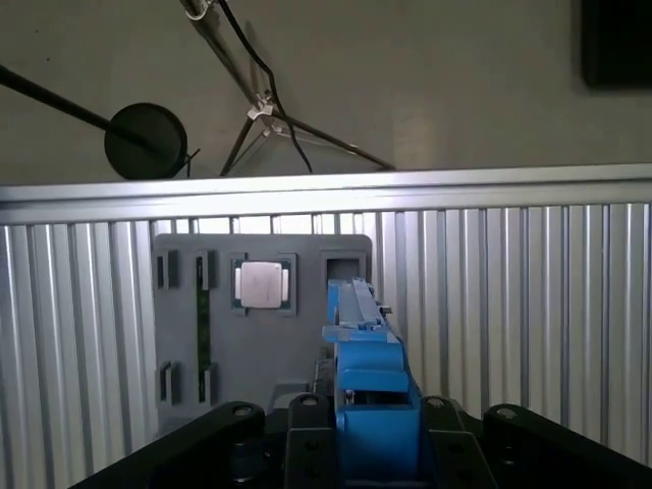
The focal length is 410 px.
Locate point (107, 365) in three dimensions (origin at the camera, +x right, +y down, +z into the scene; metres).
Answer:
(-0.212, 0.112, 0.389)

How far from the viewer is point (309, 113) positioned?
1169 millimetres

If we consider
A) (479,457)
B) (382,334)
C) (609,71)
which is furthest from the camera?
(609,71)

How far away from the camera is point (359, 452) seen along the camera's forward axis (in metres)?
0.103

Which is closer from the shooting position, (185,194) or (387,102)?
(185,194)

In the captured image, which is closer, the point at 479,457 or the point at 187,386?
the point at 479,457

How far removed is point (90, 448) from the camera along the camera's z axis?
1.282 feet

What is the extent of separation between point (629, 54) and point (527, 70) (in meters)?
0.262

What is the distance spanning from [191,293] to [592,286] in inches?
15.36

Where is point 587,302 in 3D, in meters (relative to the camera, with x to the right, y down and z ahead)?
(0.260, 0.052, 0.397)

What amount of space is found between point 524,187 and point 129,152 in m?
1.055

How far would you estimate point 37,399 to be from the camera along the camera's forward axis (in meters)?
0.389

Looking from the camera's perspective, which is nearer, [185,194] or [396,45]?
[185,194]

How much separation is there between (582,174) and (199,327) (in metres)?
0.396

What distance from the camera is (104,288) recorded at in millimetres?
389

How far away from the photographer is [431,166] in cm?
118.0

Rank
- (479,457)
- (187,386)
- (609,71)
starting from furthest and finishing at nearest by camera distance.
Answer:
(609,71)
(187,386)
(479,457)

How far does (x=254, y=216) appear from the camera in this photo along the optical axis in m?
0.394

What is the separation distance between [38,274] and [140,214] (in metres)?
0.115

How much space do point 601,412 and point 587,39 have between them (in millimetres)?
1186

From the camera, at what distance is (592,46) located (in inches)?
44.75

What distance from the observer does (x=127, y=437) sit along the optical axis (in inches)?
15.40

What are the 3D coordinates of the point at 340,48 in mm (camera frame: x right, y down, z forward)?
(44, -590, 1173)
